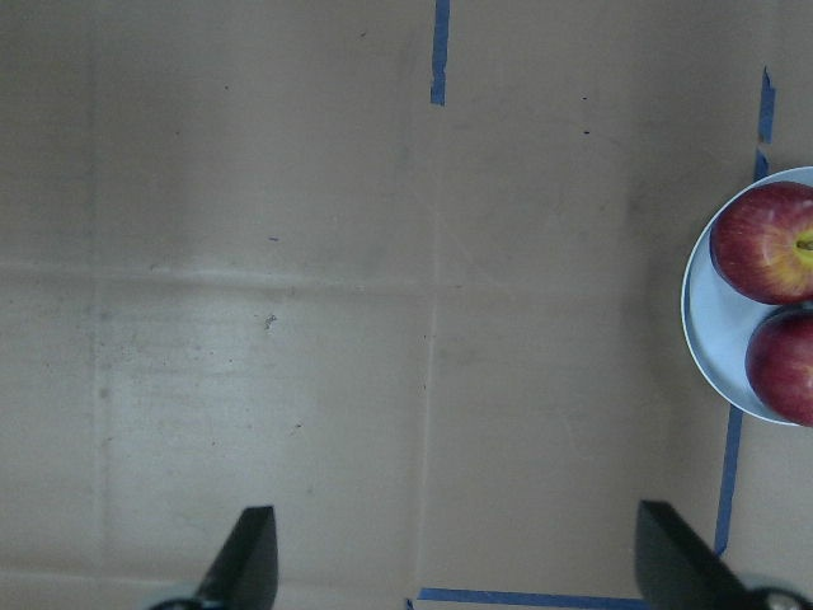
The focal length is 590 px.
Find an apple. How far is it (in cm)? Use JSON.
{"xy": [760, 240], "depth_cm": 35.7}
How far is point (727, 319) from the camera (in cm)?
41.9
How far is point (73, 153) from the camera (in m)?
0.43
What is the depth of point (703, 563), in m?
0.11
